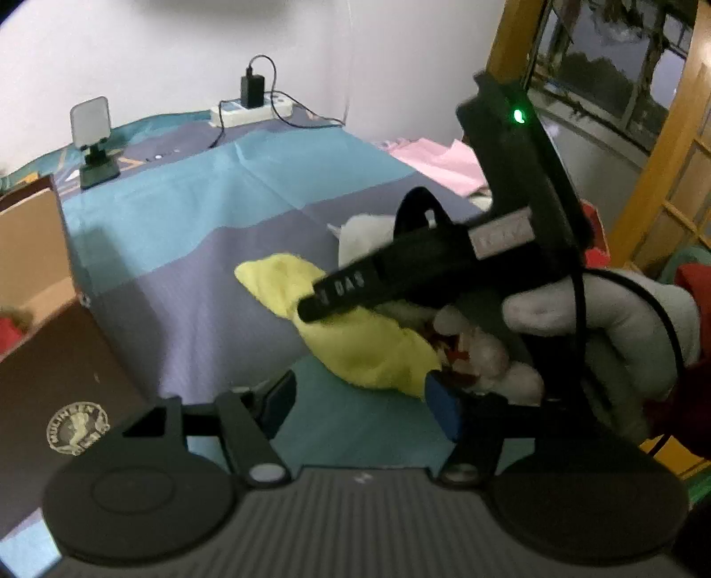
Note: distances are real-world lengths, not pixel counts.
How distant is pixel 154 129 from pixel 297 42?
36.4cm

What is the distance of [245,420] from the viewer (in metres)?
0.081

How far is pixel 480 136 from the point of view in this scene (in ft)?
0.367

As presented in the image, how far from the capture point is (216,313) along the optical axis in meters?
0.241

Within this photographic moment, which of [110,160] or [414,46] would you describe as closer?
[110,160]

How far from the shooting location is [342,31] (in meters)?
0.614

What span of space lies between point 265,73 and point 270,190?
1.367 feet

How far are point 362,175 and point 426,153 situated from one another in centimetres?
43.5

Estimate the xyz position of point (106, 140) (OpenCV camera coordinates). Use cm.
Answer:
(-40.1, -23.9, 34.9)

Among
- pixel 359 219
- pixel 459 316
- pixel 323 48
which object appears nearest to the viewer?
pixel 459 316

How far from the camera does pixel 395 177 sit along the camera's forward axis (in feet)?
1.557

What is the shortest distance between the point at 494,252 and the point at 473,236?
0.010 metres

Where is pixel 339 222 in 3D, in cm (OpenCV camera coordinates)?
(-2.9, -8.1, 36.2)

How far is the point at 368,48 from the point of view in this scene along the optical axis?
69.9 cm

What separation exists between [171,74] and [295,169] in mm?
359

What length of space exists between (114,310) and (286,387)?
0.689 ft

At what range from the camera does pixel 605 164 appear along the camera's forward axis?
5.609ft

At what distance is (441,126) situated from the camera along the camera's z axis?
3.818ft

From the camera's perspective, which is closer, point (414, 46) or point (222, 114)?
point (222, 114)

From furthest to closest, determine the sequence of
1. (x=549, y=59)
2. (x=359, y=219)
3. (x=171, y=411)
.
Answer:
1. (x=549, y=59)
2. (x=359, y=219)
3. (x=171, y=411)

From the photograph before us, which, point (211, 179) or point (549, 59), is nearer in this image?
point (211, 179)

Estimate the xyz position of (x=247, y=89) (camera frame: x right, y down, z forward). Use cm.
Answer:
(-22.2, -38.4, 50.0)

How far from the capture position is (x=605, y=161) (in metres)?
1.695
